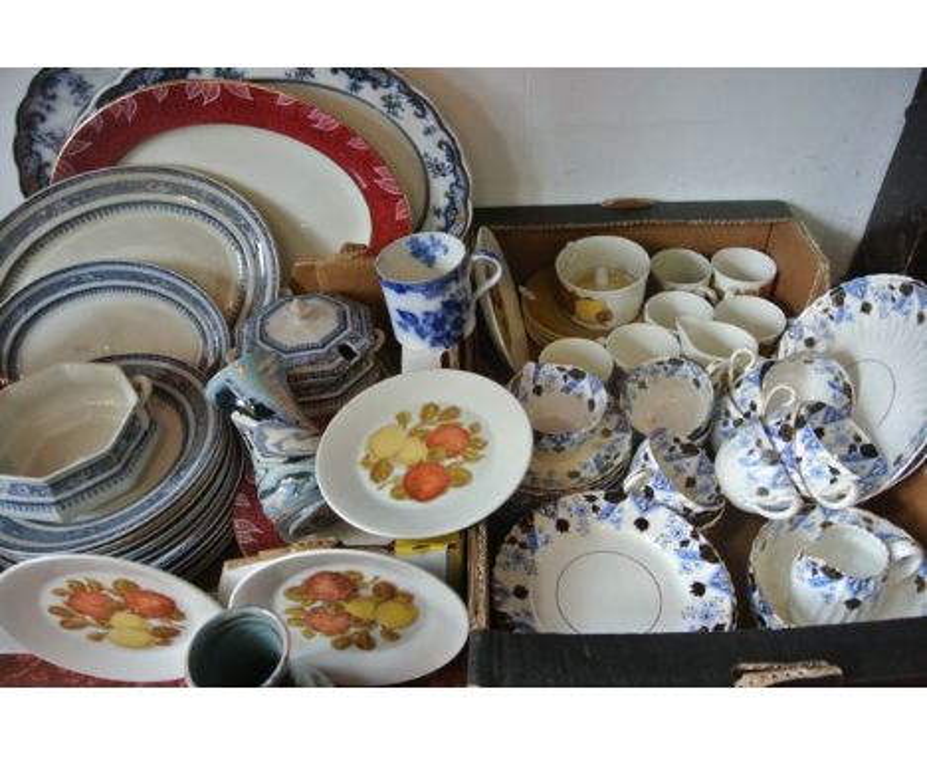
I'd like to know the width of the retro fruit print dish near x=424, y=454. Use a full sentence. The estimated width of the retro fruit print dish near x=424, y=454 is 165 mm.
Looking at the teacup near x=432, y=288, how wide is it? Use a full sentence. Width-wise, the teacup near x=432, y=288 comes in at 95 mm.
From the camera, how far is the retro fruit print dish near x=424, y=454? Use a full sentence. Seen from the camera, the retro fruit print dish near x=424, y=454 lies at a depth of 766 mm.
